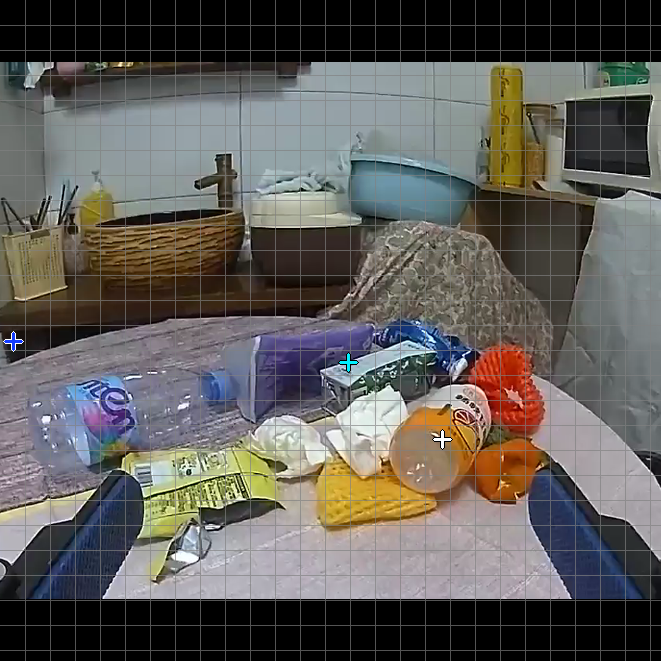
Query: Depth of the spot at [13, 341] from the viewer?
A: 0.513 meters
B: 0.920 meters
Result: B
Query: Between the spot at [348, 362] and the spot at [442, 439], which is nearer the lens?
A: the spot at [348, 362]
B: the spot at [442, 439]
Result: B
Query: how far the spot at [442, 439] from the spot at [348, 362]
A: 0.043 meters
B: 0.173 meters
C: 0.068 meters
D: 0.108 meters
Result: B
